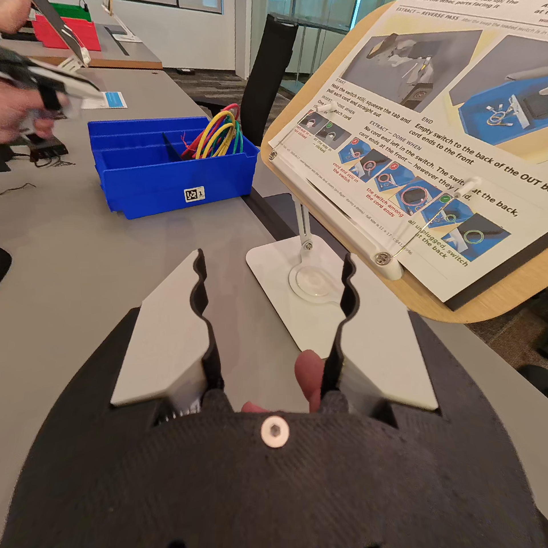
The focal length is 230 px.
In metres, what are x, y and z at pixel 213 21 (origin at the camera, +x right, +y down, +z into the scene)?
(-0.998, -4.170, 3.802)

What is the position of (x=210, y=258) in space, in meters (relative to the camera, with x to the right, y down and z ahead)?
(-0.111, -0.027, 0.403)

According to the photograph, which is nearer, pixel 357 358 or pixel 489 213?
pixel 357 358

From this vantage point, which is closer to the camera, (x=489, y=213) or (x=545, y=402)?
(x=489, y=213)

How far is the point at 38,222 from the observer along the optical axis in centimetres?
40.8

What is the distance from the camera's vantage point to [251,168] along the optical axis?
0.490 m

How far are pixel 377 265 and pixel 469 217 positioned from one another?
77 mm

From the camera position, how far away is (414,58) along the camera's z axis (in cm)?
23.5

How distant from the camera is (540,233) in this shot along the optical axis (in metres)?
0.156

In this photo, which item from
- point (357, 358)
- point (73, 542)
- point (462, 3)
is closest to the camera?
point (73, 542)

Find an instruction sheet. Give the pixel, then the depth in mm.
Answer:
(415, 154), 213 mm

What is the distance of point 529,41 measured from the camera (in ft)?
0.612

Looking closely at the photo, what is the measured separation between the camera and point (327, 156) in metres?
0.262

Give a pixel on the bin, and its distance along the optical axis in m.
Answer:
[166, 175], 0.405 m

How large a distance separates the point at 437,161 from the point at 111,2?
7.732 feet

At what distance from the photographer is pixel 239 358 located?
299 millimetres

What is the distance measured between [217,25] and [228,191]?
5.268m

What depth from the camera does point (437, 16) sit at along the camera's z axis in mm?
234

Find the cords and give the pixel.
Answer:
(219, 136)

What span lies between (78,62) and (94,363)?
1.493 m
